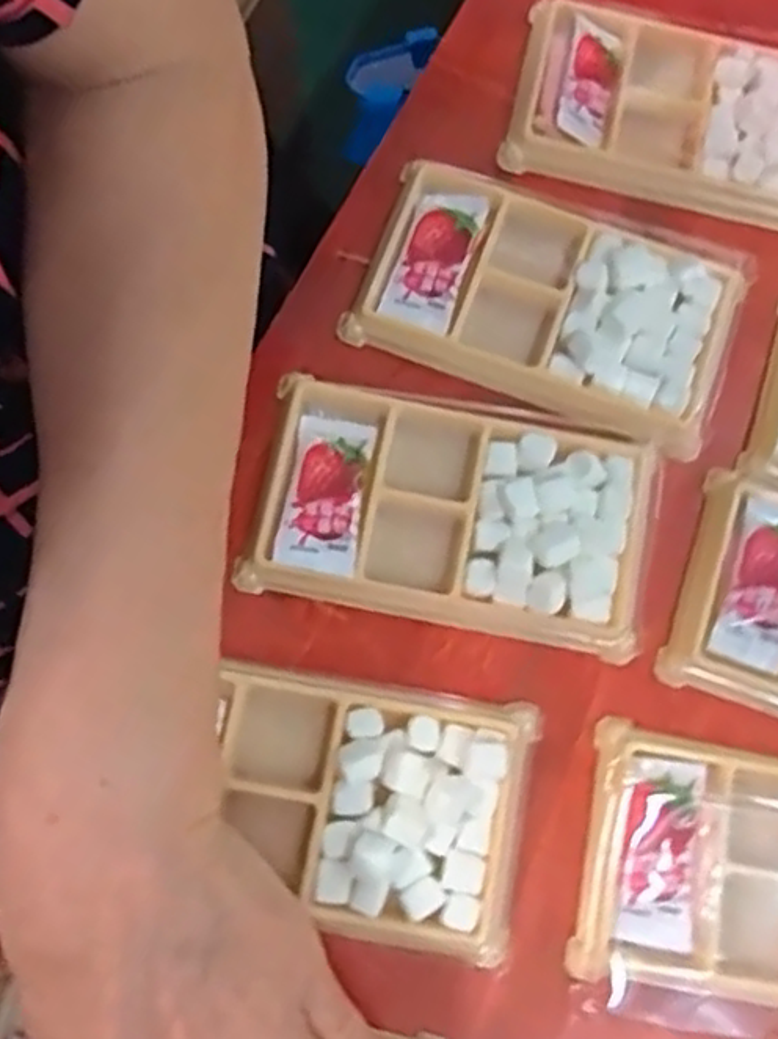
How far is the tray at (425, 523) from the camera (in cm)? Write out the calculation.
Edges: (265, 475), (646, 547)
Actual span ≈ 13.5 cm
Span in pixels = √((646 - 265)² + (547 - 475)²) = 388 px
Focal length ≈ 940 px
Distance = focal length · actual span / span in pixels = 940 · 13.5 / 388 = 32.7 cm
